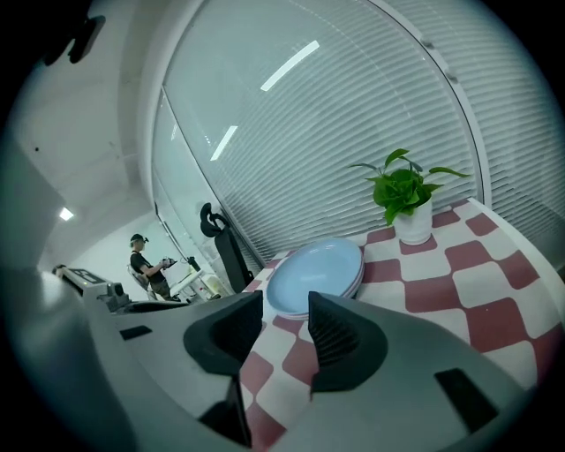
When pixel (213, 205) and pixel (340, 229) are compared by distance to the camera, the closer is pixel (340, 229).
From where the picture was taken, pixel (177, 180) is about 99 centimetres away.
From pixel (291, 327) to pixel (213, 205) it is 84 centimetres.
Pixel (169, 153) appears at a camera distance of 88 centimetres.
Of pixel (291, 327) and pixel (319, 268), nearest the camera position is pixel (291, 327).
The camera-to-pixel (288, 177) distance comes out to 50 centimetres.
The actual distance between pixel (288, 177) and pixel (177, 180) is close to 113 centimetres.
